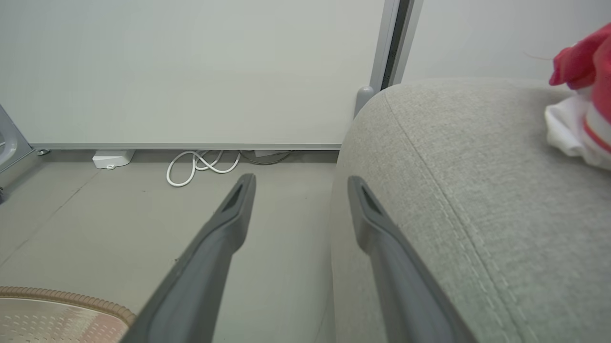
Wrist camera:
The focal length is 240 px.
[request] Which is further off, pixel x=557, y=277 or the seat at pixel x=477, y=200?
[reply] seat at pixel x=477, y=200
[request] From where this photo was taken, how far away is pixel x=368, y=78? (Unit: centimetres) No need to be exact. Number only.
[reply] 54
[request] Range to pixel x=125, y=198? (Unit: centimetres) No need to be exact. Number only.
[reply] 59
[request] Next, the distance between the seat at pixel x=477, y=200 and pixel x=557, y=277. (Unit: centimetres) No need to be exact. Number only.
[reply] 5
[request] What's the distance from my viewpoint to pixel x=89, y=303? (Unit: centimetres) No need to be exact. Number only.
[reply] 25
[request] What's the range from the camera to pixel x=479, y=50? (Unit: centimetres) No need to be exact. Number only.
[reply] 50
[request] What's the distance between pixel x=479, y=50 and pixel x=106, y=288? (Unit: centimetres) No need to be exact. Number only.
[reply] 89
